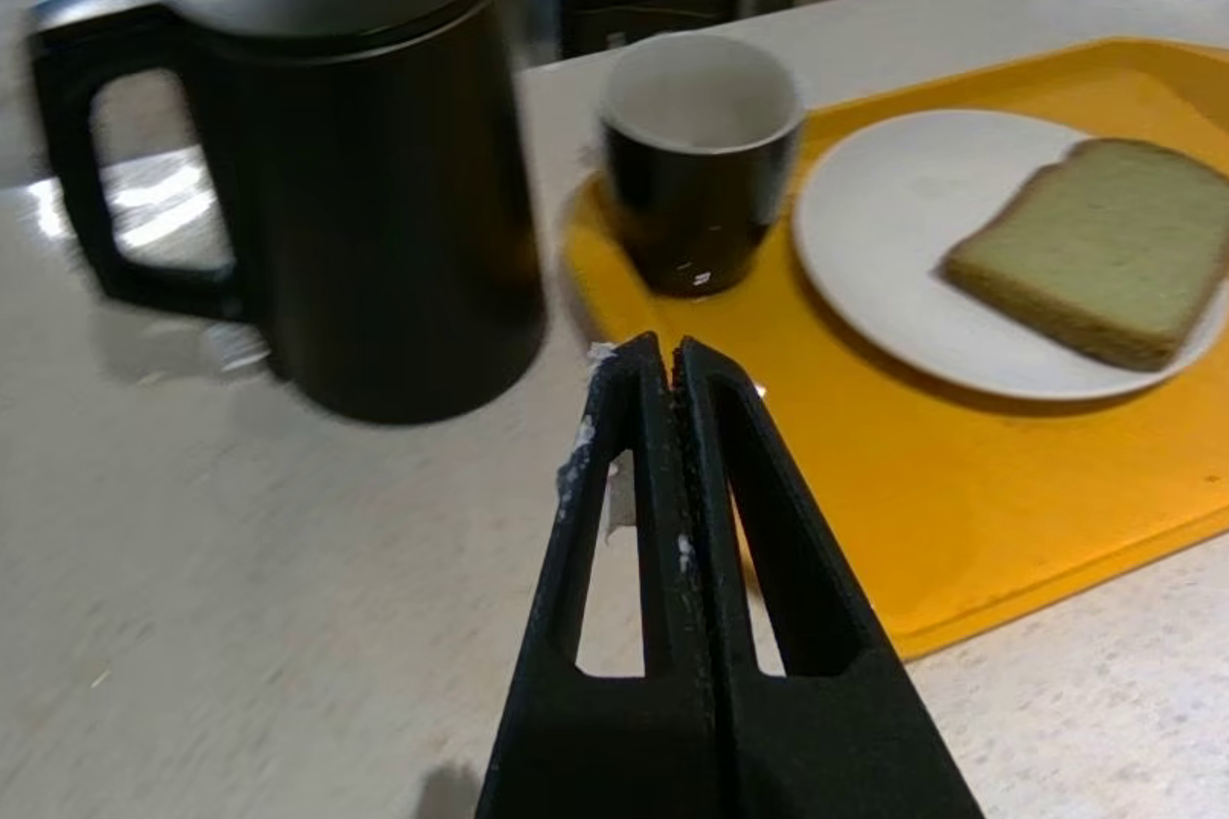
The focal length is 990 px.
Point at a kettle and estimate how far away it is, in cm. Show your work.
Pixel: (362, 144)
Edge pixels: (46, 158), (524, 145)
Apparent span = √((524 - 46)² + (158 - 145)²) = 478 px
Real span ≈ 17.0 cm
Distance = focal length · real span / apparent span = 990 · 17.0 / 478 = 35.2 cm
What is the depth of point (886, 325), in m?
0.444
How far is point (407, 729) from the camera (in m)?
0.352
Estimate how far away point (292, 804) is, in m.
0.337
